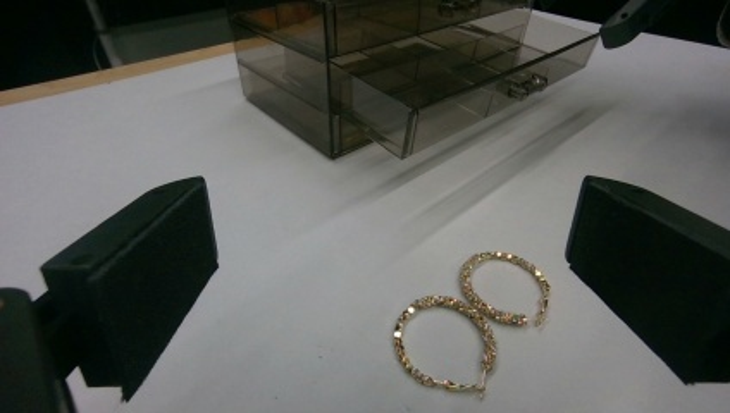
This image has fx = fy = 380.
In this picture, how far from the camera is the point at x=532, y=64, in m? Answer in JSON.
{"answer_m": 0.253}

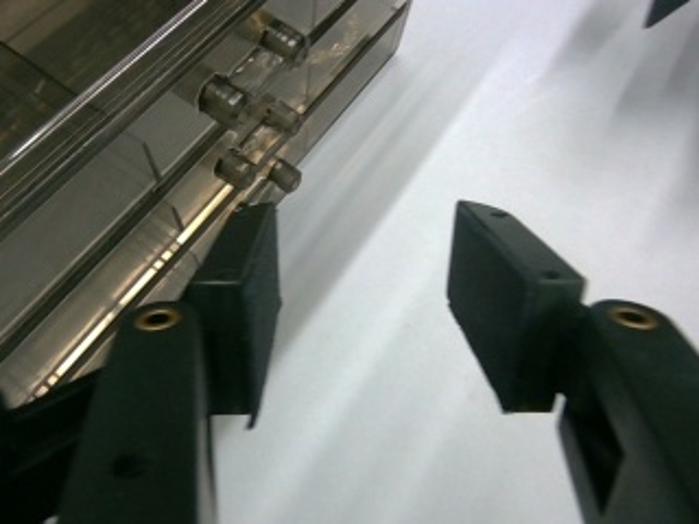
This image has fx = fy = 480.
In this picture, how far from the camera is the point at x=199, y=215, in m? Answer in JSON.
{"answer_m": 0.162}

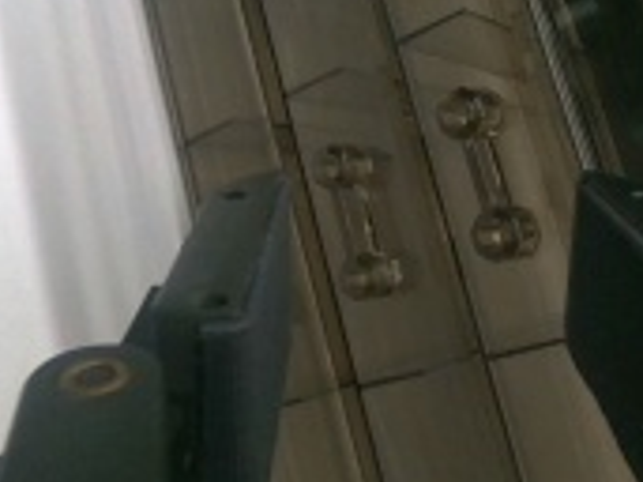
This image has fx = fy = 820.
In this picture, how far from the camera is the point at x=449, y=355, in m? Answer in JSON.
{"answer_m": 0.176}

